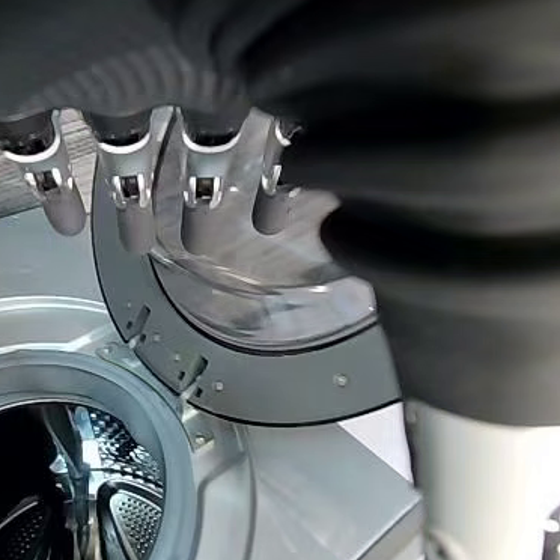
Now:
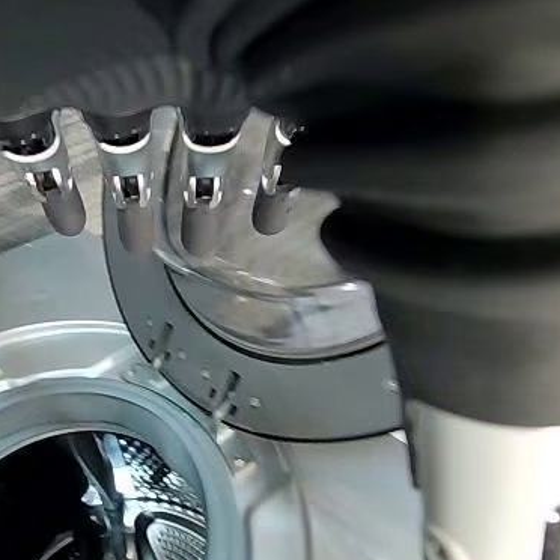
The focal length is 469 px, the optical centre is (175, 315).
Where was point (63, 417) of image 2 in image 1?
[38, 387]
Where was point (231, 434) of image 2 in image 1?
[195, 414]
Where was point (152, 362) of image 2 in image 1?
[128, 342]
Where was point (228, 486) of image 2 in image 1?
[187, 461]
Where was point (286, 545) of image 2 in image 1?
[235, 516]
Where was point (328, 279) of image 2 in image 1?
[295, 280]
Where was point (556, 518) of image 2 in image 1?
on the gripper
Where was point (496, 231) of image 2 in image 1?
on the gripper
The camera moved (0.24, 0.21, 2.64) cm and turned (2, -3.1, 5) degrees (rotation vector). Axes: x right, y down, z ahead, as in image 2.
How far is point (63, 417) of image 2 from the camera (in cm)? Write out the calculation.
Match in image 1: (38, 387)
Lens distortion: small
Without the rotation = (38, 387) rotated by (-2, 3.1, -5) degrees = (72, 413)
Disparity in x = 72 - 63 = 9 px, too small to triangulate
Estimated depth: about 48.2 cm
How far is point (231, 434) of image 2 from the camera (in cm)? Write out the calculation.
Match in image 1: (195, 414)
Lens distortion: small
Without the rotation = (195, 414) rotated by (-2, 3.1, -5) degrees = (230, 428)
Disparity in y = 428 - 434 = -6 px, too small to triangulate
Estimated depth: about 40.9 cm
